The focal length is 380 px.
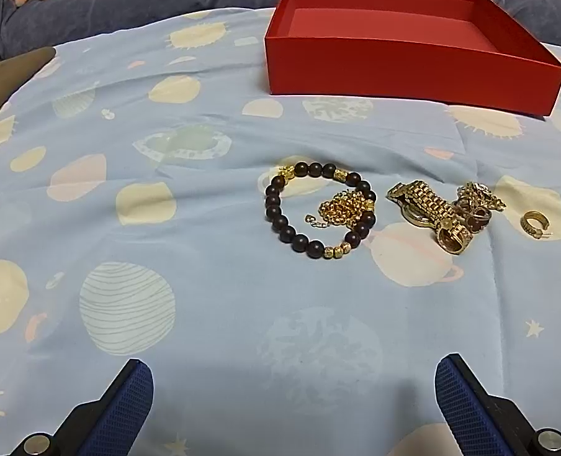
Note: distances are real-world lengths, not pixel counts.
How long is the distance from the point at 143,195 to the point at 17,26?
108.3 cm

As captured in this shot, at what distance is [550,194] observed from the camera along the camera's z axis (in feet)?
0.649

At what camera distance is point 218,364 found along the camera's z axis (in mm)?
149

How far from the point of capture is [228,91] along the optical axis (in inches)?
11.60

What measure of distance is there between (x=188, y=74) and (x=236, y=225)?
19.4 cm

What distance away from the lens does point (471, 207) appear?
0.642ft

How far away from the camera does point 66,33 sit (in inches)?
32.36

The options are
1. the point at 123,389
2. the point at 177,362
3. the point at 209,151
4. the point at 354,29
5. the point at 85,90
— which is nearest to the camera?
the point at 123,389

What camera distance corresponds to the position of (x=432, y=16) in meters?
0.415

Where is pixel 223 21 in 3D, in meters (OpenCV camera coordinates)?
(-0.070, -0.250, 0.414)

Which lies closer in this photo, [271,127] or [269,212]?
[269,212]

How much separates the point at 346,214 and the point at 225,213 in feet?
0.209

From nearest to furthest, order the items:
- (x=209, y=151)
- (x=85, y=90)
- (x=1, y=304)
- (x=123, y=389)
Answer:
(x=123, y=389)
(x=1, y=304)
(x=209, y=151)
(x=85, y=90)

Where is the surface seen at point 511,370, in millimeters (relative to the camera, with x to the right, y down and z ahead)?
(99, 60, 135)

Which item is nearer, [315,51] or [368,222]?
[368,222]

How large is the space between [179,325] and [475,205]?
0.166m

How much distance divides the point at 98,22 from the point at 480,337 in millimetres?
1042

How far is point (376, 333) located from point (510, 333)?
0.064 m

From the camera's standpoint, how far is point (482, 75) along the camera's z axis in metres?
0.248

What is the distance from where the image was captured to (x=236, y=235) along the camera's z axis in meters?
0.194

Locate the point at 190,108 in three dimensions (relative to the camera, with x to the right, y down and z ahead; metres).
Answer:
(-0.069, -0.092, 0.280)

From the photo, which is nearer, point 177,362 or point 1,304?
point 177,362

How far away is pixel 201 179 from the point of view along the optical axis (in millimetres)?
220
